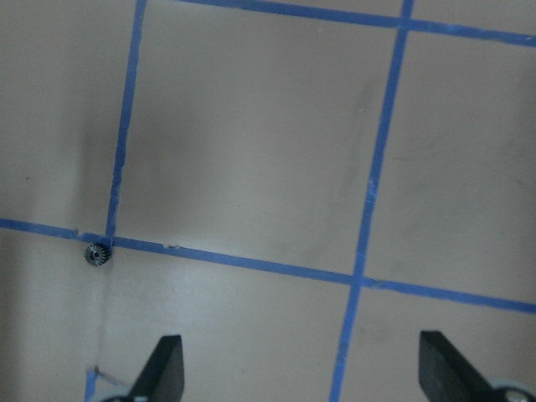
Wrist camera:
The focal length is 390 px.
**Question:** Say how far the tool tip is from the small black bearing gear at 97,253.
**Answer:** about 28.8 centimeters

